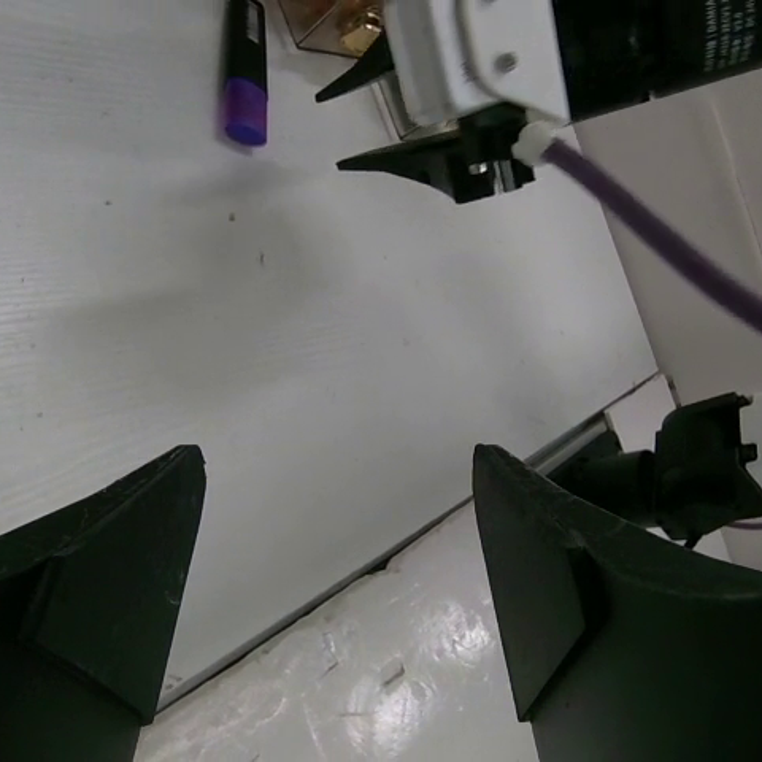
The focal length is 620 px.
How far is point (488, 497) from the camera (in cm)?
12.9
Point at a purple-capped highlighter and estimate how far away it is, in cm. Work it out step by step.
Location: (246, 94)
Opposite edges: (224, 73), (265, 73)
Size in pixels = 265 - 224 = 41 px
True size ≈ 2.4 cm
Distance = focal length × true size / size in pixels = 620 × 2.4 / 41 = 36.3 cm
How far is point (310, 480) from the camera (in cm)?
33.6
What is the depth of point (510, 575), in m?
0.111
